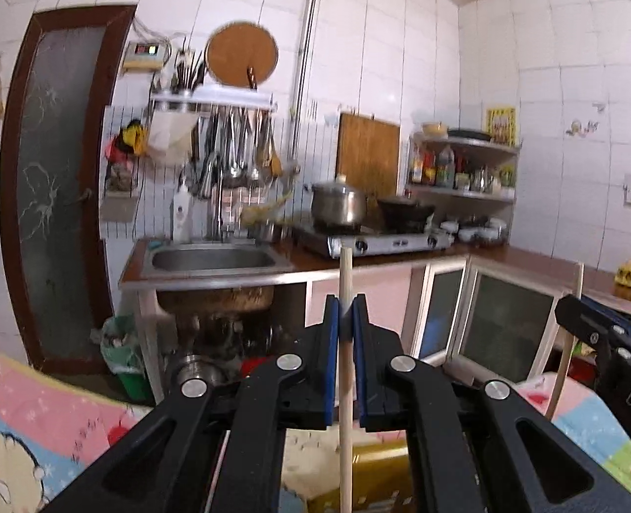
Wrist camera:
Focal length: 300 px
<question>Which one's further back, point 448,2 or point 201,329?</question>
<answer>Point 448,2.</answer>
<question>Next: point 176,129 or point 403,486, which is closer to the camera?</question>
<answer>Point 403,486.</answer>
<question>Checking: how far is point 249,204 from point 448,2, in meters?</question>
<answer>2.31 m.</answer>
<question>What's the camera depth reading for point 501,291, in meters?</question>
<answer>1.28 m.</answer>
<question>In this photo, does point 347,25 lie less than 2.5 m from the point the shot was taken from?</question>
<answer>Yep.</answer>
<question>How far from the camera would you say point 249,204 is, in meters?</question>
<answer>1.41 m.</answer>
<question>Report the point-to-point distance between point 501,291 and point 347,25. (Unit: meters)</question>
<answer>1.71 m.</answer>
